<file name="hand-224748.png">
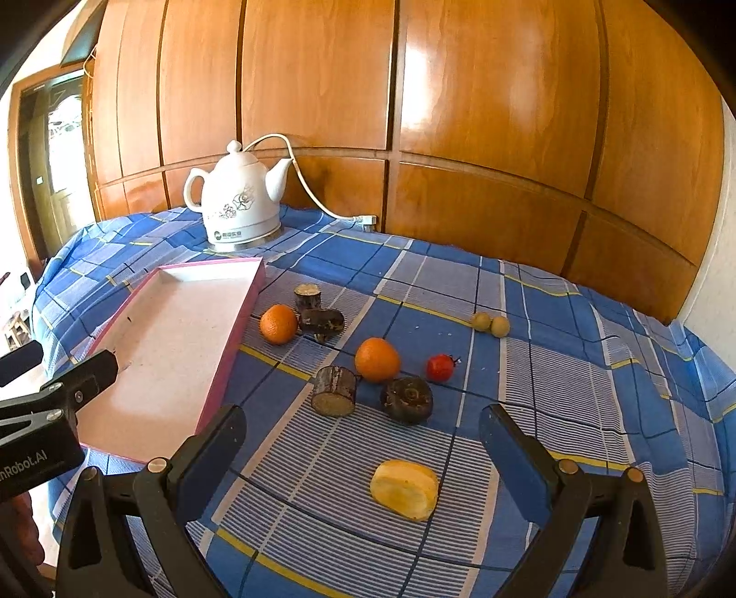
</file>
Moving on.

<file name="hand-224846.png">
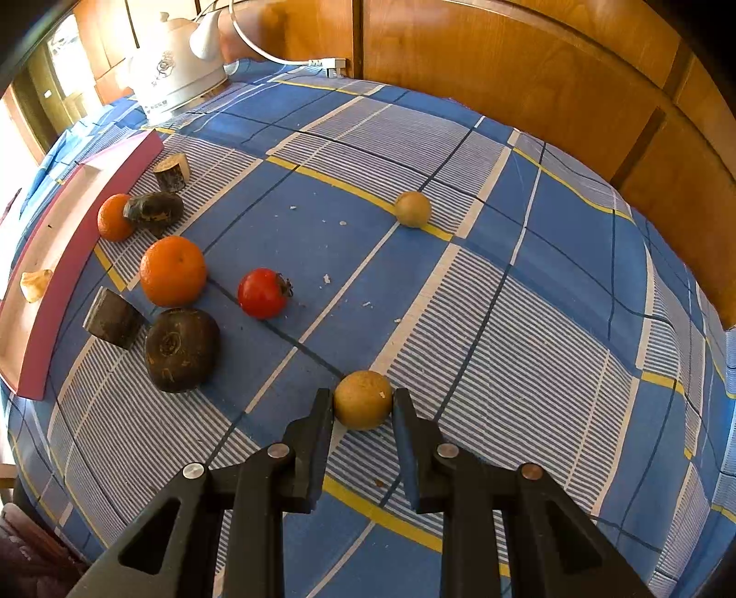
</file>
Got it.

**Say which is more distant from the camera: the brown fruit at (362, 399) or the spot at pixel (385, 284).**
the spot at pixel (385, 284)

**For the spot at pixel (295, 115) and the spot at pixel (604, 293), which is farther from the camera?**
the spot at pixel (295, 115)

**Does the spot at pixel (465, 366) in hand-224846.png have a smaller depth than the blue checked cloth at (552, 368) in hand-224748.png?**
yep

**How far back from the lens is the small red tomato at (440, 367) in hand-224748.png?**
0.251 m

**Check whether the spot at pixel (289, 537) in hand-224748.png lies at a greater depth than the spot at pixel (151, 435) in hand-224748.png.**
nope

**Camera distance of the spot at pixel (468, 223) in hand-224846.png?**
0.175 m

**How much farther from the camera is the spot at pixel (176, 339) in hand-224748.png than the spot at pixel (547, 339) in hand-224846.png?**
0.130 m

